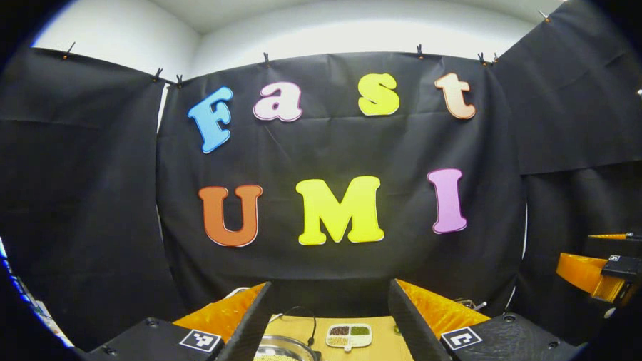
Prompt: Depth reading at the point at column 504, row 118 (cm)?
Response: Approximately 77.7 centimeters.

Prompt: i need the depth for the point at column 339, row 296
Report lengths in cm.
Response: Depth: 79.8 centimeters.

Prompt: Depth-wise, which is further back, the point at column 491, row 209 or the point at column 416, row 297?
Response: The point at column 491, row 209 is farther.

